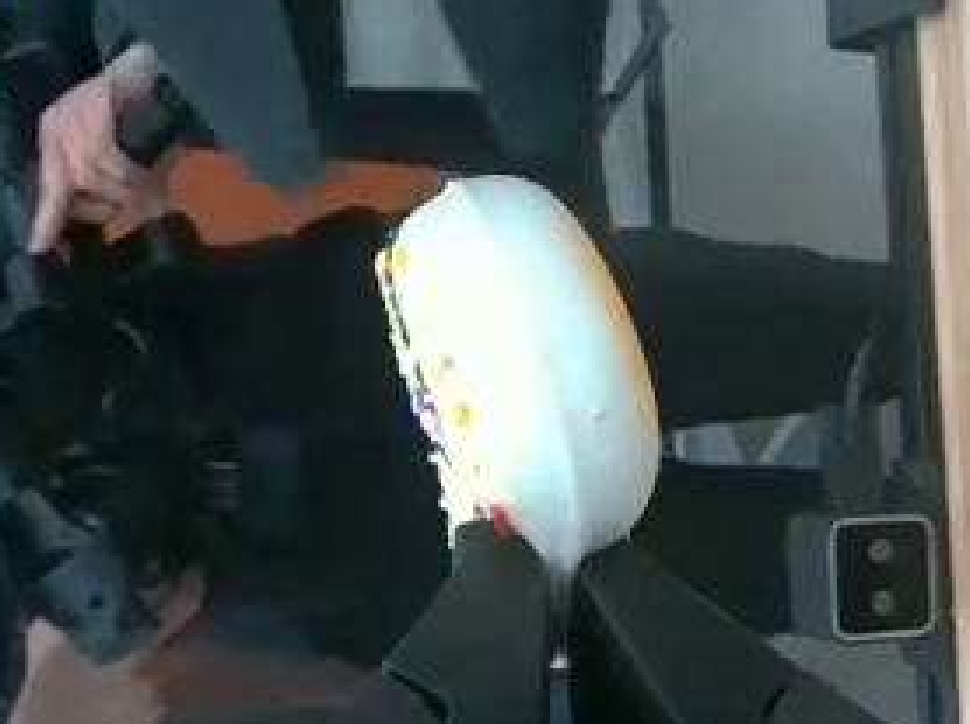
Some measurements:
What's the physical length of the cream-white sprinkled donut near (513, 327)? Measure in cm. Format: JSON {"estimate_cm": 3.7}
